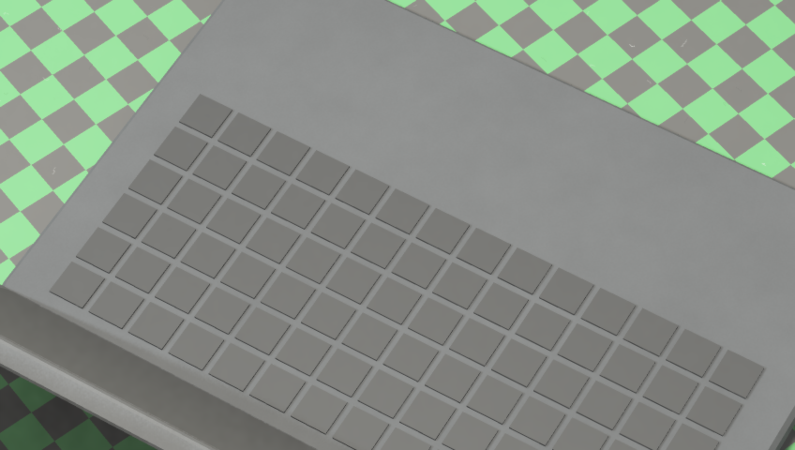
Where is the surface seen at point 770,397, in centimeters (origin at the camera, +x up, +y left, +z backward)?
(-6.7, -14.5, -116.0)

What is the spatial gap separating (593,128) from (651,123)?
0.024 metres

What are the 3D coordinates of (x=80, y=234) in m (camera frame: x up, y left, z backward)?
(-0.004, 0.128, -1.210)

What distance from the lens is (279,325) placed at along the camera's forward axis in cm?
118.3

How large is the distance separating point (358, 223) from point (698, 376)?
0.152 metres

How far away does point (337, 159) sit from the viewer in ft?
4.023

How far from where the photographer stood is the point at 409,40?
1258 mm

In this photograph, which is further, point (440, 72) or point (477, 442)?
point (440, 72)

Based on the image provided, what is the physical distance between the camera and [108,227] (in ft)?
3.976

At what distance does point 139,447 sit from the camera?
1.170 metres

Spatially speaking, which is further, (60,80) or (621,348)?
(60,80)

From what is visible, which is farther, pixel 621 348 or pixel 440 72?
pixel 440 72

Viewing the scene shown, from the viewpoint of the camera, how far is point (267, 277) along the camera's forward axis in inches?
47.07

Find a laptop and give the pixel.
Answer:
[406, 257]

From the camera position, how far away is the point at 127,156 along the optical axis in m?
1.230

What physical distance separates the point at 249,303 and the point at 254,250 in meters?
0.024

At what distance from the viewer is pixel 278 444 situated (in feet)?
3.581

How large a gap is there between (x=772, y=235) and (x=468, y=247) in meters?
0.122
